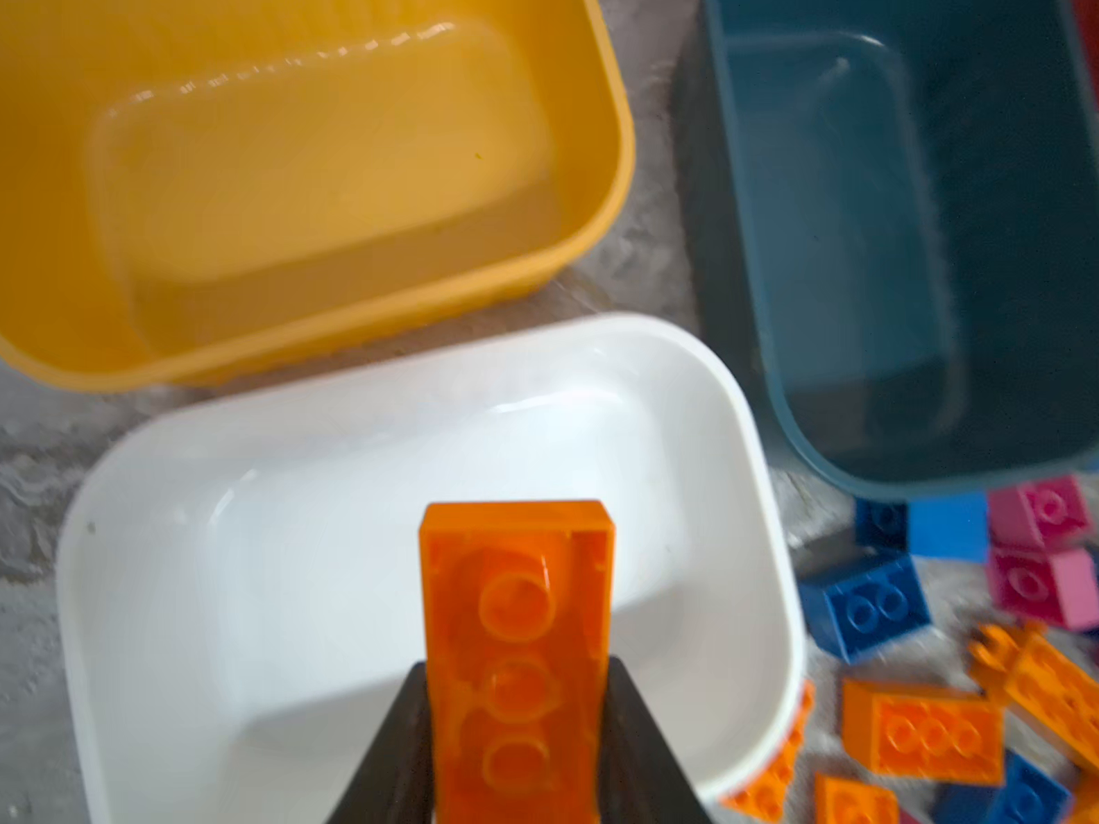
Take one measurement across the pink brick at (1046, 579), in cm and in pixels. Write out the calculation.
True size ~ 3.5 cm
Edges: (1045, 622), (1047, 550)
Apparent size = sqrt((1047 - 1045)**2 + (622 - 550)**2) = 72 px
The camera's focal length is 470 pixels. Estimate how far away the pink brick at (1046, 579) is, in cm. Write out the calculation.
Distance = focal length * true size / apparent size = 470 * 3.5 / 72 = 22.8 cm
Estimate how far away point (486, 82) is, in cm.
23.7
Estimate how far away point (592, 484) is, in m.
0.229
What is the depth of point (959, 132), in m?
0.241
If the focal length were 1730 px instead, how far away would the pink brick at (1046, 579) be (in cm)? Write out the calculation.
Distance = focal length * true size / apparent size = 1730 * 3.5 / 72 = 84.1 cm
